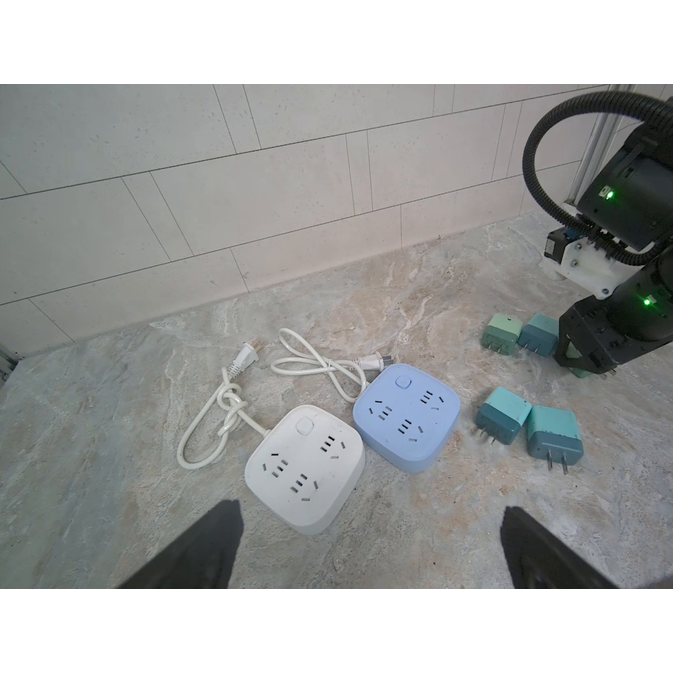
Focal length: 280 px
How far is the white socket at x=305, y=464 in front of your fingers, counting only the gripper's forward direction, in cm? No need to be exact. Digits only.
14

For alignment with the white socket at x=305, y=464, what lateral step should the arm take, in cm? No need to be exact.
6 to the left

